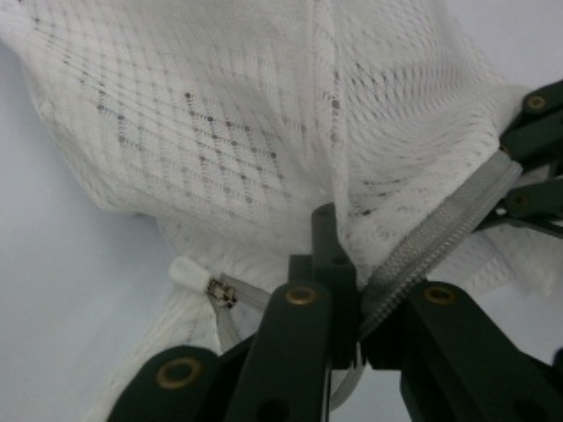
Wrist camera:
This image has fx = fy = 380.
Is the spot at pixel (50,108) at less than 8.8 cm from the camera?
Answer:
No
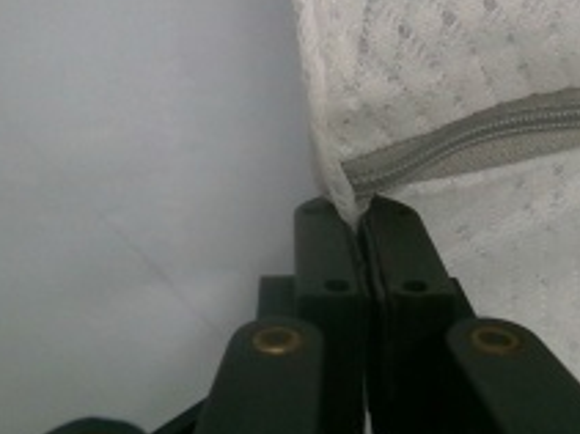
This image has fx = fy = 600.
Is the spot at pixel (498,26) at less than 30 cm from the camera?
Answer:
Yes
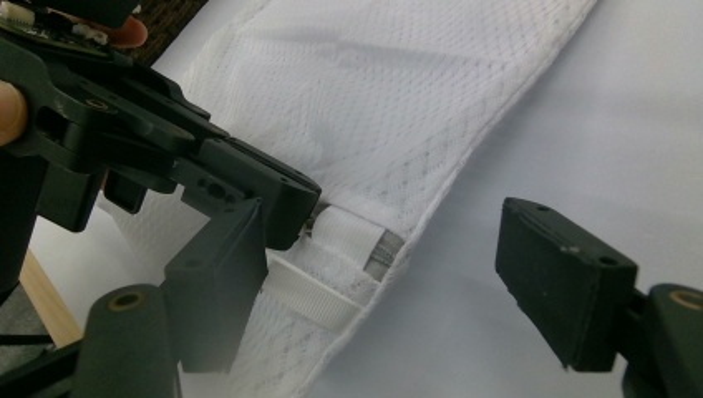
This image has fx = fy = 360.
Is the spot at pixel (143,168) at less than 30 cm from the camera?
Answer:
Yes
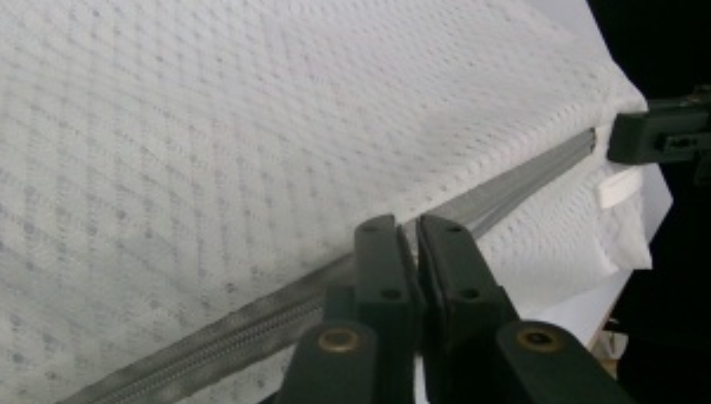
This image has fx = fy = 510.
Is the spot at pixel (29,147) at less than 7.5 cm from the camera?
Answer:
No
